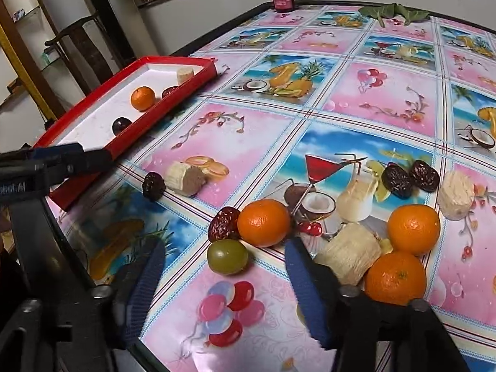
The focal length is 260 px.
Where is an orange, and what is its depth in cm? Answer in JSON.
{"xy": [263, 223], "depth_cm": 15.5}
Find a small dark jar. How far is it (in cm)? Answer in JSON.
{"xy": [282, 0], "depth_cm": 56.5}
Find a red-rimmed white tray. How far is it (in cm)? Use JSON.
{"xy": [83, 121], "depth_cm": 41.7}
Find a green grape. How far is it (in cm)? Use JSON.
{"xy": [227, 255], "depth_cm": 15.4}
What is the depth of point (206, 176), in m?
0.237
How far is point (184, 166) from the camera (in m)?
0.212
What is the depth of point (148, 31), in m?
1.966
